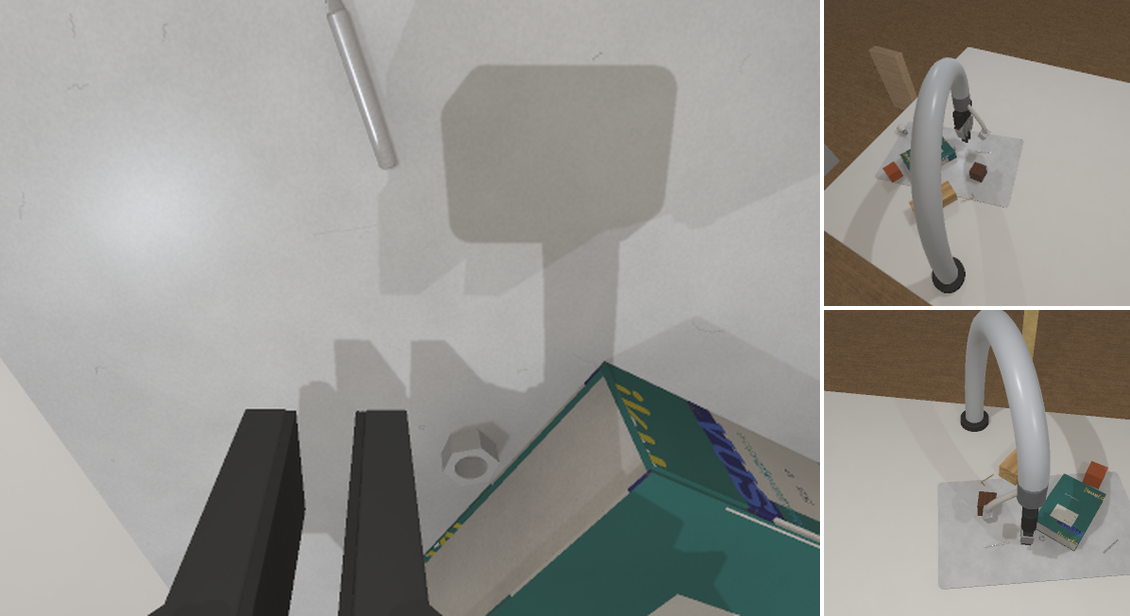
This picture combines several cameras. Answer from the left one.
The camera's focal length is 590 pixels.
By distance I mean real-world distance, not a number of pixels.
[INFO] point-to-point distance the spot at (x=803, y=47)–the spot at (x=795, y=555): 11 cm.
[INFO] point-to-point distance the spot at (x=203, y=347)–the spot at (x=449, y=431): 6 cm.
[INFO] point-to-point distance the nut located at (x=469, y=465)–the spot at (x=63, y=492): 12 cm.
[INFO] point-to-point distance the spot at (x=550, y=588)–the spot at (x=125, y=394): 11 cm.
